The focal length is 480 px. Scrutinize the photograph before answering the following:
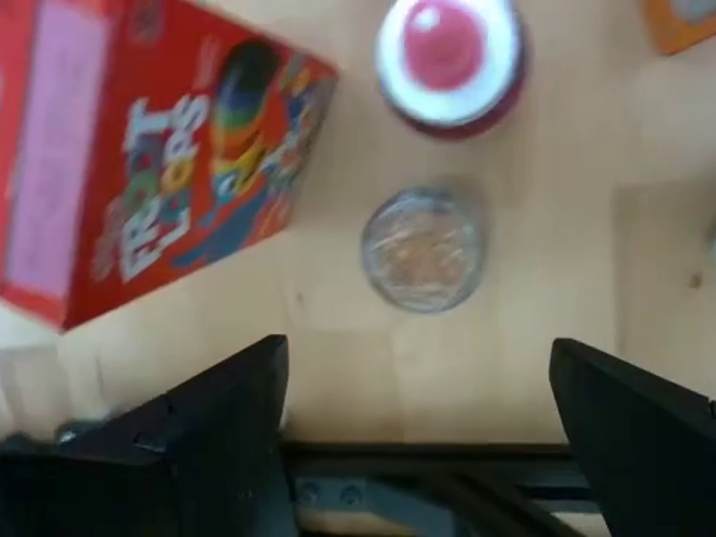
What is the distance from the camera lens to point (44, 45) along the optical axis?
8.6cm

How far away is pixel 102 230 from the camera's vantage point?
0.339ft

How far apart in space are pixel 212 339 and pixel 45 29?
17.3 centimetres

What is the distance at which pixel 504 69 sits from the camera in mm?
92

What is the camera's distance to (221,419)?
73mm

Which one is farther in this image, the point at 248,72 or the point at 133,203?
the point at 248,72

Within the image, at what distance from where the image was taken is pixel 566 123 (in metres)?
0.178

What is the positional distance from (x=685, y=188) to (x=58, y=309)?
20.0 cm

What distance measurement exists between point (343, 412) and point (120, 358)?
0.123 m

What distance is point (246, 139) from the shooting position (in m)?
0.146

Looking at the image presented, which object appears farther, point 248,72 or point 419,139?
point 419,139

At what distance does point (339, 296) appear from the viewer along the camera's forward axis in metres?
0.218

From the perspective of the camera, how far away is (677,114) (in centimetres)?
16.8

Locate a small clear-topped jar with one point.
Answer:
(424, 249)

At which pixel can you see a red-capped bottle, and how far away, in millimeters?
(446,60), 91 millimeters

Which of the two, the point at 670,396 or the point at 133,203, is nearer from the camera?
the point at 670,396

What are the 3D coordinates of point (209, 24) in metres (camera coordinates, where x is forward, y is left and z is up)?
(0.107, 0.033, 0.054)

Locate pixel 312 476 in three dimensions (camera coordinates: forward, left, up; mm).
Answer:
(217, 20, -94)

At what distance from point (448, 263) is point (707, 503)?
93 mm
